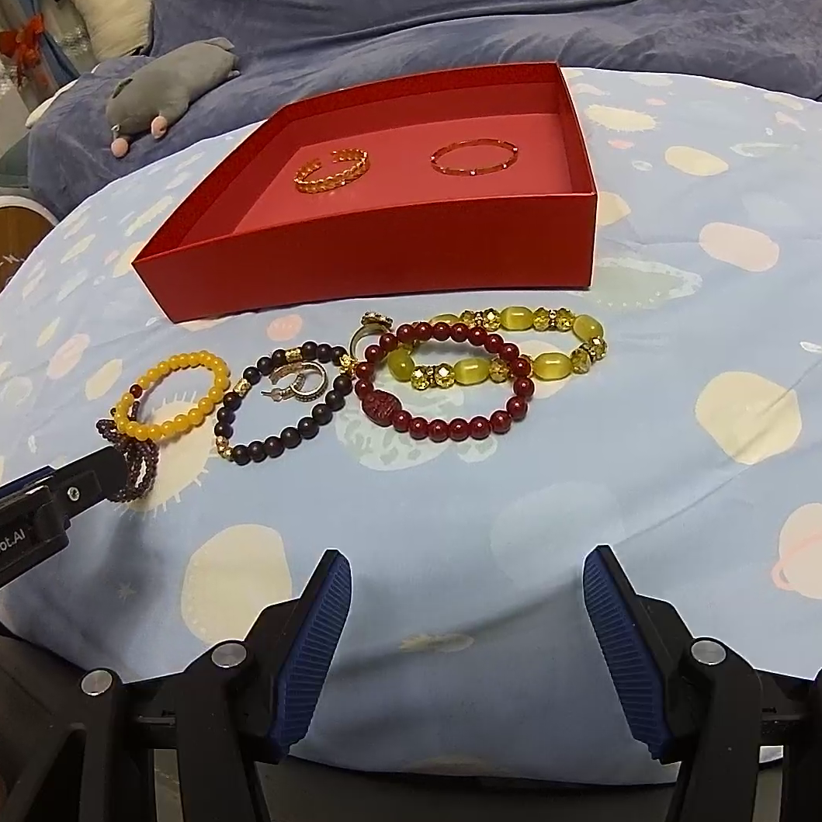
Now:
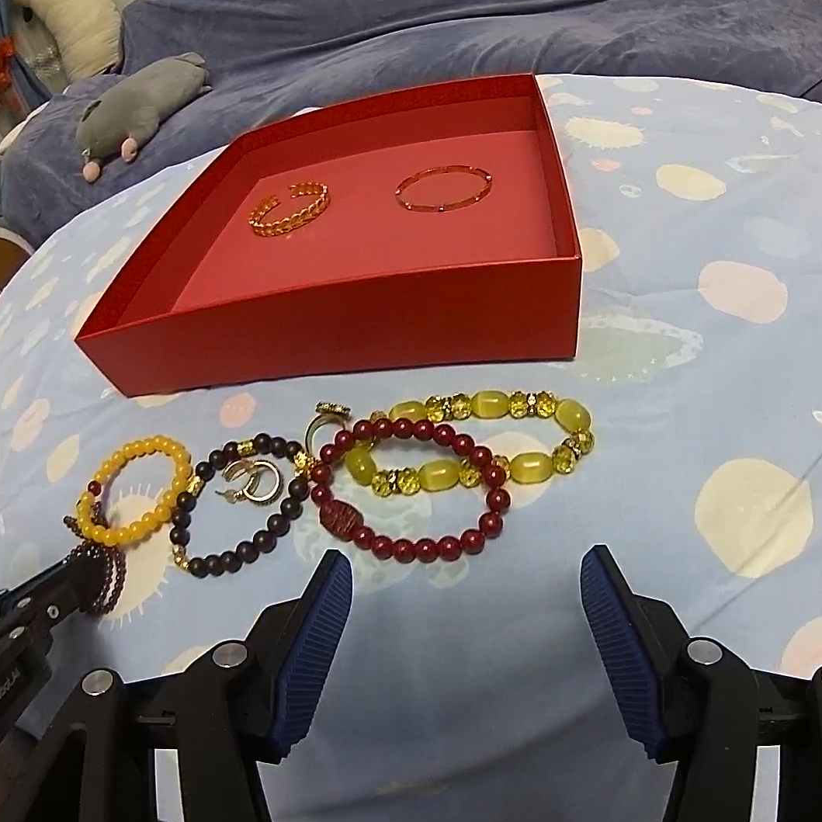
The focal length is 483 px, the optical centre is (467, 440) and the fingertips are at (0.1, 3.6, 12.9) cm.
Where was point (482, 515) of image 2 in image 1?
[509, 399]
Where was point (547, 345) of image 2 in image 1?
[566, 275]
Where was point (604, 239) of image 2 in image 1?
[617, 200]
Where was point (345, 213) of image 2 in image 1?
[384, 175]
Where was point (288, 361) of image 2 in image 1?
[333, 285]
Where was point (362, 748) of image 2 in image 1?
[391, 607]
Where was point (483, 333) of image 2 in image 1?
[512, 259]
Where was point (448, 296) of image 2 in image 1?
[484, 224]
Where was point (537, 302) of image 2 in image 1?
[558, 235]
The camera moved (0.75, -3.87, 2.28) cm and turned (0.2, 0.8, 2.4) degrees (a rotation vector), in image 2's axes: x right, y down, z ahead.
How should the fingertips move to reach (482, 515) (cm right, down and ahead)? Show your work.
Match in image 1: (509, 399)
Lens distortion: small
Corrected for the turn = (509, 399) rotated by (-0.2, -0.8, -2.4) degrees = (500, 399)
Shift in y = 399 - 515 = -116 px
Pixels from centre = 399 - 440 = -41 px
Depth = (focal length * move down - pixels from centre * move ahead) / shift = (483 * (-3.87) - (-41) * 2.28) / (-116) = (-1869.21 - (-93.48)) / (-116) = -1775.73 / (-116) = 15.3 cm
Right of the camera = (x - centre x) * depth / focal length = (482 - 467) * 15.3 / 483 = 0.5 cm
Down from the camera = (y - centre y) * depth / focal length = (515 - 440) * 15.3 / 483 = 2.4 cm
From the fingertips = (right, down, depth) - fingertips = (0.5, 2.4, 15.3) - (0.1, 3.6, 12.9) = (0.4, -1.2, 2.4) cm
Would the fingertips close on that exact spot? no
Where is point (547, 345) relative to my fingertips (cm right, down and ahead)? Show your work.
Match in image 1: (566, 275)
Lens distortion: too large to triangulate
Estimated depth ≈ 18.0 cm
Right of the camera ≈ 3.1 cm
Down from the camera ≈ -3.7 cm
From the fingertips = (right, down, depth) - fingertips = (3.1, -3.7, 18.0) - (0.1, 3.6, 12.9) = (3.0, -7.3, 5.1) cm
Would the fingertips close on that exact spot? no
